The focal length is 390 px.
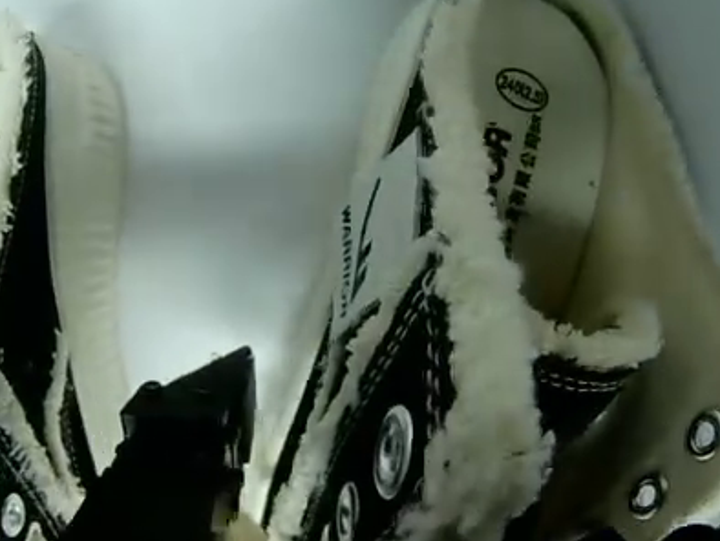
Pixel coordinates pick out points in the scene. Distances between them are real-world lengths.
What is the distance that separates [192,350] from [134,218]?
5.1cm

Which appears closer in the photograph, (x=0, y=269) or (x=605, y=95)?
(x=0, y=269)

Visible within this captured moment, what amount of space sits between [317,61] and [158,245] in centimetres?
8.4

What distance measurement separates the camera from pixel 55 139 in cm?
7.5

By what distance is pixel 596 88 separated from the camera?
10.4 centimetres

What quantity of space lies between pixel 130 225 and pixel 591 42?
173 millimetres

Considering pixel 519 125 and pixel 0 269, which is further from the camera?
pixel 519 125

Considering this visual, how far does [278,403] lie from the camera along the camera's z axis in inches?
5.12

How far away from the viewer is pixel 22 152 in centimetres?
6.2

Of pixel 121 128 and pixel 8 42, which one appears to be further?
pixel 121 128

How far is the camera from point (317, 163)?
121 mm

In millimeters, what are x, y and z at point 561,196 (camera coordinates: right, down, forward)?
(66, -21, 110)

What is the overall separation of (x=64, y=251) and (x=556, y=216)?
0.146 meters

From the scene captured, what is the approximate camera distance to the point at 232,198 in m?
0.119

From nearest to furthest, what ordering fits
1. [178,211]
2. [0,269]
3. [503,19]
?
[0,269], [503,19], [178,211]

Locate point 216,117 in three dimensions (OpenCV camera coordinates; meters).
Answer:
(-0.047, -0.050, 0.114)

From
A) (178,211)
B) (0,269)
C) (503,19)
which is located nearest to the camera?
(0,269)

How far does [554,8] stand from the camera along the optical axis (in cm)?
9.4

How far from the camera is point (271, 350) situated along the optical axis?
128 millimetres

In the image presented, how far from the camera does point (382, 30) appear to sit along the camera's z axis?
11.6 cm

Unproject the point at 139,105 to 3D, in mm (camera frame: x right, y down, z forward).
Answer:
(-76, -57, 110)

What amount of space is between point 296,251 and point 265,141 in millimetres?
37

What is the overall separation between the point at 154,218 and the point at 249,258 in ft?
0.119
